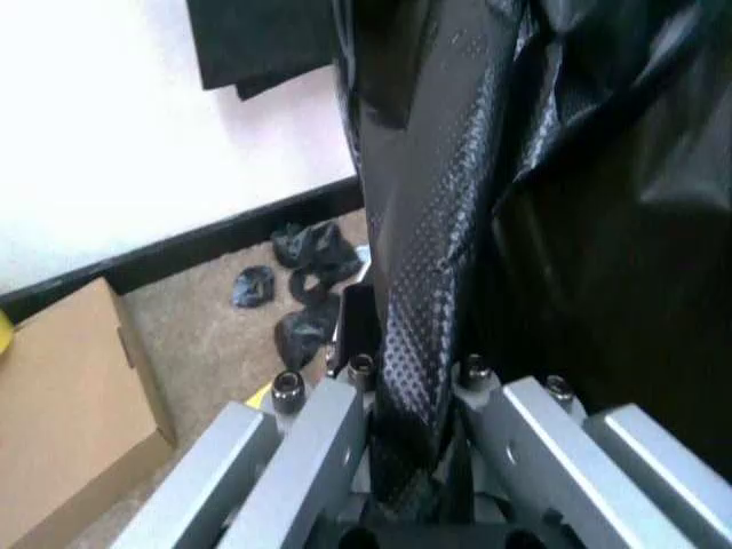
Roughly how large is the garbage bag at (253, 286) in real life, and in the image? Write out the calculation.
Actual span ≈ 5.5 cm
Opposite edges: (235, 286), (273, 286)
Apparent span = 273 − 235 = 38 px
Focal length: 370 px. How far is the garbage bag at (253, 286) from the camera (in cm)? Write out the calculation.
Depth = focal length × actual span / apparent span = 370 × 5.5 / 38 = 53.6 cm
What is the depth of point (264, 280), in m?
0.540
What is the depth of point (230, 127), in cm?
45.1
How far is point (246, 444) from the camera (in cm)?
7.4
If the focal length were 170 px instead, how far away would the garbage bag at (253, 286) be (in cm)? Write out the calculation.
Depth = focal length × actual span / apparent span = 170 × 5.5 / 38 = 24.6 cm
